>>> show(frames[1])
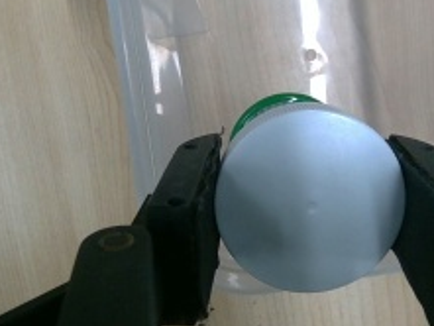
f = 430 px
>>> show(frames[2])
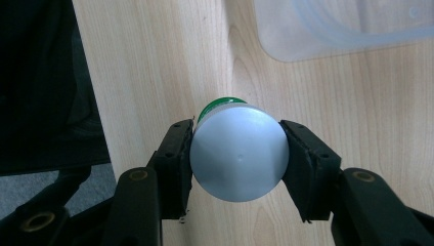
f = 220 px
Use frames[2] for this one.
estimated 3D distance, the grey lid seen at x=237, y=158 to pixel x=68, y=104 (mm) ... 302
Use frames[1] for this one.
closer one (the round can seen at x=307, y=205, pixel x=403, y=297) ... round can seen at x=307, y=205
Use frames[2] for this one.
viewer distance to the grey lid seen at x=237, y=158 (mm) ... 83
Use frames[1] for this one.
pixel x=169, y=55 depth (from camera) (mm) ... 224
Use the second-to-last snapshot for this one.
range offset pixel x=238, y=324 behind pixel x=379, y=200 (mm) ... 160
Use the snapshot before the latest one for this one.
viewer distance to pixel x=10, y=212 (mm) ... 241
